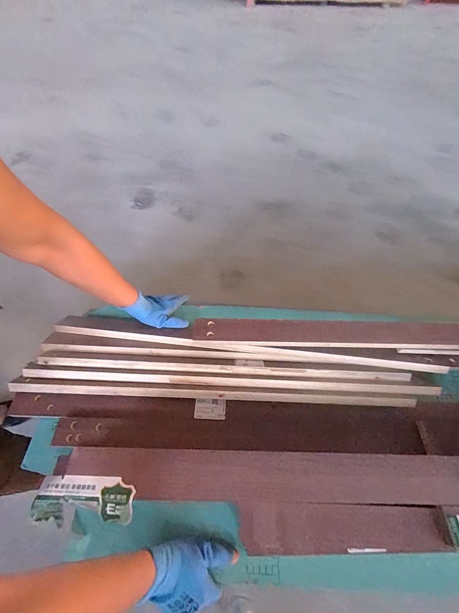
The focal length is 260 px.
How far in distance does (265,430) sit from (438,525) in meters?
0.284

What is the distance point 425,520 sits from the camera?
0.405 m

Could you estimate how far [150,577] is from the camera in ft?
1.146

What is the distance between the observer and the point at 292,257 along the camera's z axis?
1.521 metres

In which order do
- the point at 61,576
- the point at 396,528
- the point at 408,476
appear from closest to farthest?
the point at 61,576
the point at 408,476
the point at 396,528

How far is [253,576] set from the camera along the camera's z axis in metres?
0.408

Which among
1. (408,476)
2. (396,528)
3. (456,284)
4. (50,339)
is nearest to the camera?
(408,476)

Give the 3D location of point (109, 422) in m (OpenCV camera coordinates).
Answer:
(-0.228, 0.222, 0.500)

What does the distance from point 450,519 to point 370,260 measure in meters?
1.470

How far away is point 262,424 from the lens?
0.502m

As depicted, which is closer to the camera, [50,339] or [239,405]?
[239,405]

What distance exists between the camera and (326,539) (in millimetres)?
405

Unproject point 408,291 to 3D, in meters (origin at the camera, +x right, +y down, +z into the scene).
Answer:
(1.049, -0.090, 1.534)

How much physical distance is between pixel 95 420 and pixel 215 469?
0.873ft

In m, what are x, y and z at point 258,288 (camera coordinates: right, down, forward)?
(0.169, -0.101, 1.500)

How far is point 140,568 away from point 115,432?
206 millimetres

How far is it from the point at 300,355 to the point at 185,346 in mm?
247

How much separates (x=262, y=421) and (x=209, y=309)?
28.7 cm

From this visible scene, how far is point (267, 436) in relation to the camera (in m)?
0.492

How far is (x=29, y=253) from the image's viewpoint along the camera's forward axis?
1.166 feet

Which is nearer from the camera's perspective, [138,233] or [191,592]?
[191,592]

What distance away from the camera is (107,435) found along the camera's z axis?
48.5cm
